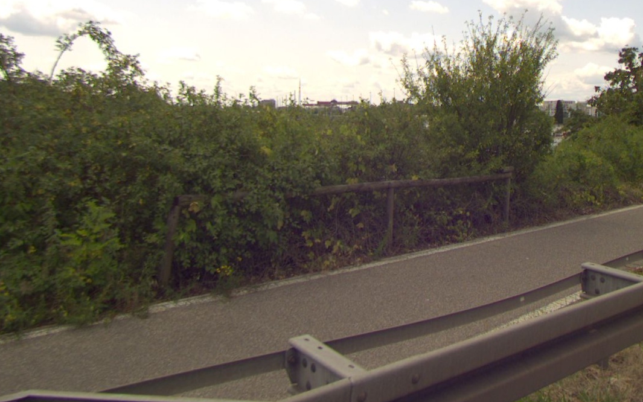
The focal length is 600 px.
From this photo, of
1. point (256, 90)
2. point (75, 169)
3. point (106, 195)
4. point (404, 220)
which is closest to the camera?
point (75, 169)

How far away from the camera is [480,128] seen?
7956 millimetres

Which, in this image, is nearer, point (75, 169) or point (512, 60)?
point (75, 169)

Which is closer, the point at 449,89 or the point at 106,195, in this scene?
the point at 106,195

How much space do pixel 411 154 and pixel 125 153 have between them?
3589mm

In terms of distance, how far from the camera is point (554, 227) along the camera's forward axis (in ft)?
26.3

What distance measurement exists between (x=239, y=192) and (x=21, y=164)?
1578mm

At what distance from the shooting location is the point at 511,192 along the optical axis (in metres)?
8.77

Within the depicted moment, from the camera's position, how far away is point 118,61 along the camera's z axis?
6389 millimetres

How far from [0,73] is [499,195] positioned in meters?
5.95

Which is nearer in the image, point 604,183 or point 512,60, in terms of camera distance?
point 512,60

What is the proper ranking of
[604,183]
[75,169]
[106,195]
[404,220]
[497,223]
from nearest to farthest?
[75,169]
[106,195]
[404,220]
[497,223]
[604,183]

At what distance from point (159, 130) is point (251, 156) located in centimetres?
82

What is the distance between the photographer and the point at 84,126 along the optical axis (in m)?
4.97

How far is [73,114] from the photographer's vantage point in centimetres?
525

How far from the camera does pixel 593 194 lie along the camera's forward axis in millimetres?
10157

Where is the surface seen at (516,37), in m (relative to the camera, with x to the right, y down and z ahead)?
(2.94, -2.35, 8.58)

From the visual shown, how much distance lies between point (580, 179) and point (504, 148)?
3.16m

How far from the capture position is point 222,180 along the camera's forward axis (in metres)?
5.02

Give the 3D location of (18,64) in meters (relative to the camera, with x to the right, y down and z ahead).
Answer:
(-2.80, -1.24, 5.79)

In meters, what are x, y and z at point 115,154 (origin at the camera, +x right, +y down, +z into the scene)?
(-1.59, -0.36, 4.84)

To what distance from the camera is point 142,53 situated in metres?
6.51

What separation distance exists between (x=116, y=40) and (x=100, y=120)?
221cm
